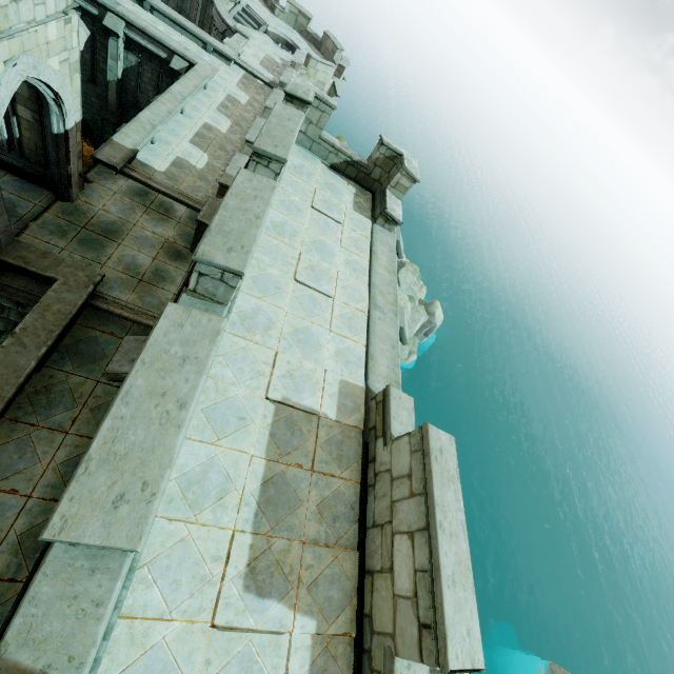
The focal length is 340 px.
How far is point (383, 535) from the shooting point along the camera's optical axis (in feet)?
14.4

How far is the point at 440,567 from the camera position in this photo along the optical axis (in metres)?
3.54

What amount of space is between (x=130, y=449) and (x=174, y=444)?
0.32 m

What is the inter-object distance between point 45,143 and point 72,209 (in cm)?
171

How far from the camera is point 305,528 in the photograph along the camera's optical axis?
14.5ft

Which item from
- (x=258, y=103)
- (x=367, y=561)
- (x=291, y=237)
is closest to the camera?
(x=367, y=561)

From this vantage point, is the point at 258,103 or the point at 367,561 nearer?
the point at 367,561

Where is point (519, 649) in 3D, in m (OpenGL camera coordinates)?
(17.31, -29.58, -31.92)

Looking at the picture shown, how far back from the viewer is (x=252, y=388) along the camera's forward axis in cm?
501

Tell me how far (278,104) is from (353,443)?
7.06 metres

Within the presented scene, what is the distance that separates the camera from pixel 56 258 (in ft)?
27.9

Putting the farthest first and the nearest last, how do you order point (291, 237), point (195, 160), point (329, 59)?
point (329, 59) → point (195, 160) → point (291, 237)

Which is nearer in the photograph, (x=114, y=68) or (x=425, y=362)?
(x=114, y=68)

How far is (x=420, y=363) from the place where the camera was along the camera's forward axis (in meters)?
48.9

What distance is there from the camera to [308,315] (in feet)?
20.9

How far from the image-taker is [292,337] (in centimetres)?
588

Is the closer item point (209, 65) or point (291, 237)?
point (291, 237)

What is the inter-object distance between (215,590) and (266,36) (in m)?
32.5

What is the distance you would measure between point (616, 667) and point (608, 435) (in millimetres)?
47530

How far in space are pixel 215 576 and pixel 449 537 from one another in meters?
2.62

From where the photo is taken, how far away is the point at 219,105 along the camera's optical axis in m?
17.4

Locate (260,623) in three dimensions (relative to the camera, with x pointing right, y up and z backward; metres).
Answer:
(-0.83, -3.10, -3.64)

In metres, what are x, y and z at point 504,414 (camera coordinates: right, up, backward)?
(26.09, -12.02, -52.34)
